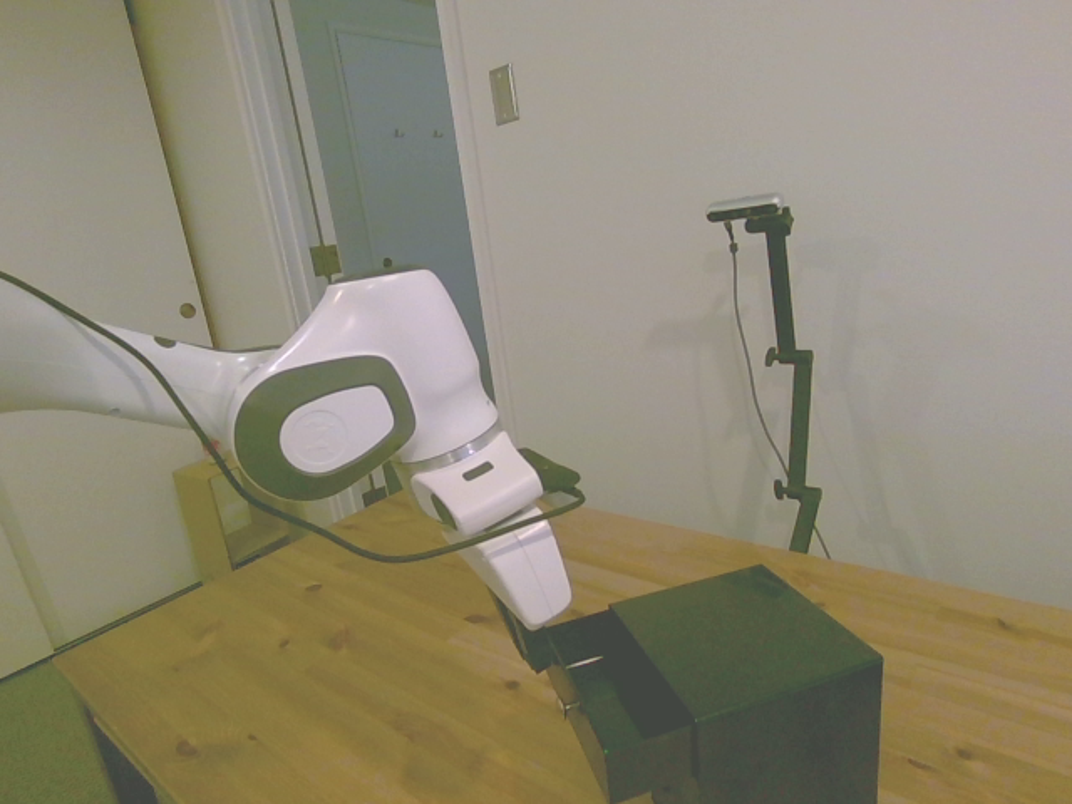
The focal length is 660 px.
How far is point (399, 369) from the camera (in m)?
0.43
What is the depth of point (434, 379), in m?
0.44
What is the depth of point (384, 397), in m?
0.42
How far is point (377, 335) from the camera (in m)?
0.43
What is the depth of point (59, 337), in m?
0.41
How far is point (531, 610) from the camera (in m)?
0.43
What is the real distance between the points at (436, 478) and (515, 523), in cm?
6.4
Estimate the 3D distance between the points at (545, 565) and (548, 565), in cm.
0.2
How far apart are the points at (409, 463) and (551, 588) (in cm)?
13.1
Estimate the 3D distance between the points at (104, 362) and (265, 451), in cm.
14.6
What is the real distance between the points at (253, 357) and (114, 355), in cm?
8.6
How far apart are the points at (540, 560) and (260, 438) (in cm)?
19.1
